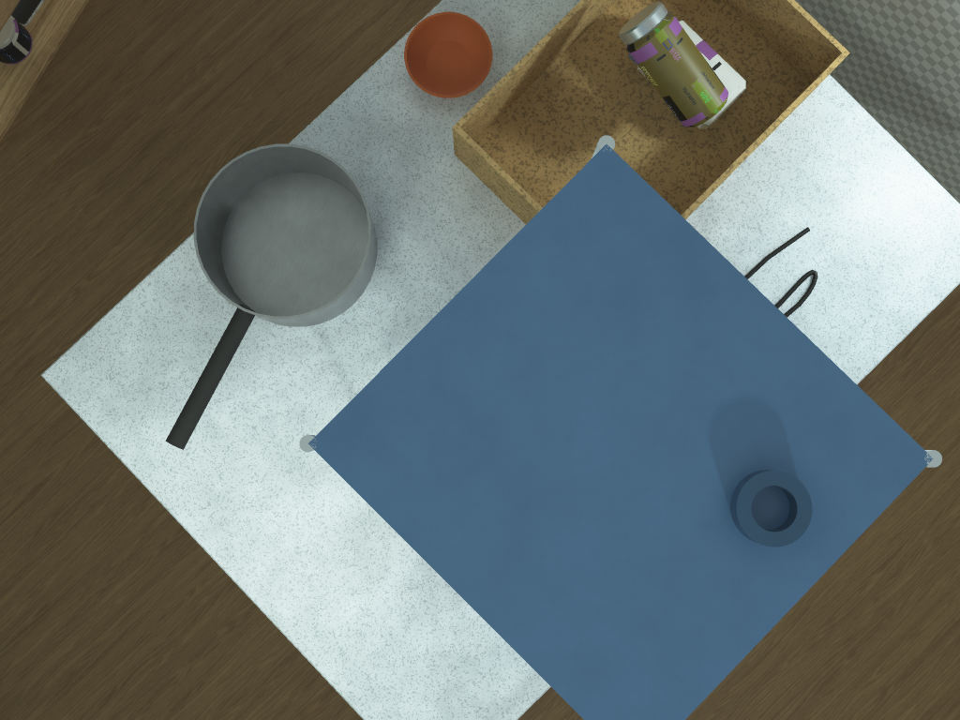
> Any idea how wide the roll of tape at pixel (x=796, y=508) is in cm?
6 cm.
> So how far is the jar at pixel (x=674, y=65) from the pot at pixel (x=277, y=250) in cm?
52 cm.
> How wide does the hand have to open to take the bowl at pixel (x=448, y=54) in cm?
11 cm.
